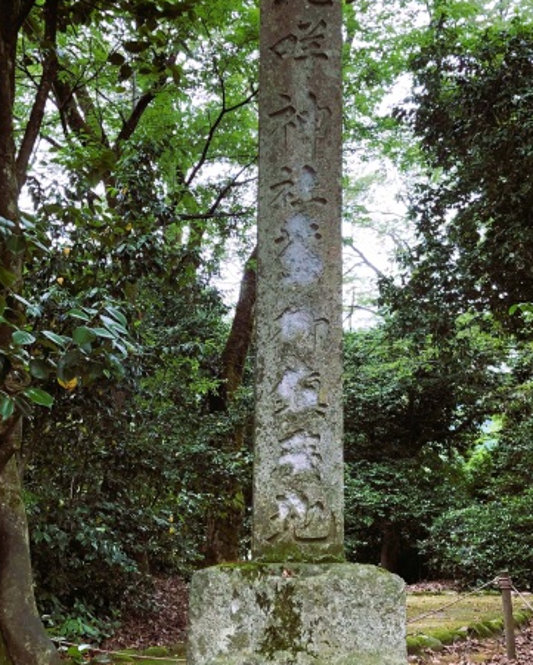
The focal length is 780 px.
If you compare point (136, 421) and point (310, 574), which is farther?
point (136, 421)

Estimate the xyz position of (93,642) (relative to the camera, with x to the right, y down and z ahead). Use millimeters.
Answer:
(-1517, 2701, 7047)

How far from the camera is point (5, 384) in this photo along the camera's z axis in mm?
2595

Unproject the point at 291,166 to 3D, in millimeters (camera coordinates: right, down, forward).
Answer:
(112, -745, 3441)

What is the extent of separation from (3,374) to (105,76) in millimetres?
6532

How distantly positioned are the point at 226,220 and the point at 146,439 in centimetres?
376

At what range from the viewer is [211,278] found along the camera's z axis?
31.5 feet

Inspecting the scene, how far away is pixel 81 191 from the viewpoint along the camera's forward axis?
16.4 ft

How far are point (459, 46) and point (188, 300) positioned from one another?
168 inches

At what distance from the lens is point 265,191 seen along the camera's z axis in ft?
11.5

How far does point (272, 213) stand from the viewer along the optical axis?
345cm

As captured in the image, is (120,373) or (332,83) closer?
(120,373)

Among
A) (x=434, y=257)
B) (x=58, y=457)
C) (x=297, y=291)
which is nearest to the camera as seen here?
(x=297, y=291)

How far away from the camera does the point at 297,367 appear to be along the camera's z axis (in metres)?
3.33

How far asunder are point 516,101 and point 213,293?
4.06m

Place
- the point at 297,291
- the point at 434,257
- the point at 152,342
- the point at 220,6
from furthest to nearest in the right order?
1. the point at 434,257
2. the point at 220,6
3. the point at 152,342
4. the point at 297,291

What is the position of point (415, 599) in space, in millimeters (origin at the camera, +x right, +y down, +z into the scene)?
(1777, 3159, 9560)

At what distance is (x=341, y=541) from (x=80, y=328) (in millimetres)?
1556

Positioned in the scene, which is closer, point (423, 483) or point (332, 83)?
point (332, 83)

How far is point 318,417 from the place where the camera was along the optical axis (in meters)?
3.30

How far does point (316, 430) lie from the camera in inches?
130

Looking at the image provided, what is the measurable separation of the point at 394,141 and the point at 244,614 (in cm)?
934

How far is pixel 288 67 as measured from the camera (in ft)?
11.5
